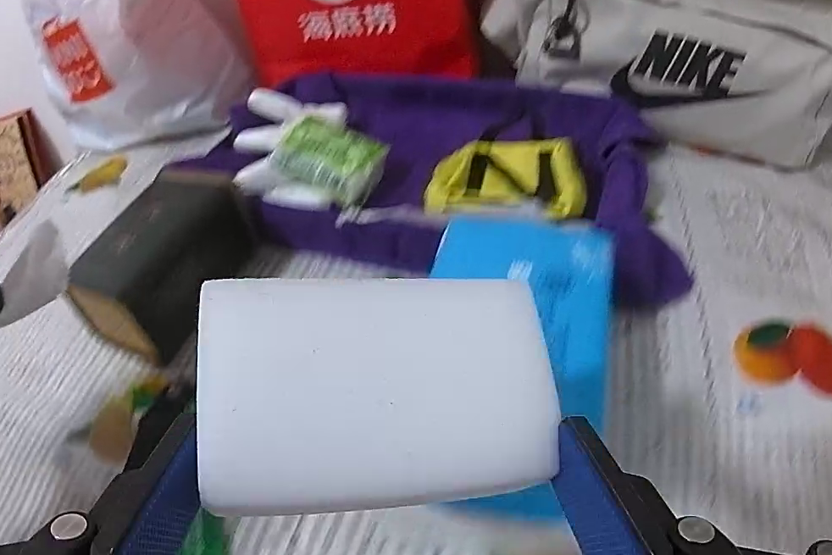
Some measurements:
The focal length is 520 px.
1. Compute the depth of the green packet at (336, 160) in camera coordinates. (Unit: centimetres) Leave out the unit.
37.2
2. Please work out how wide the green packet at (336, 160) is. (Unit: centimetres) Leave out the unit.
4.8
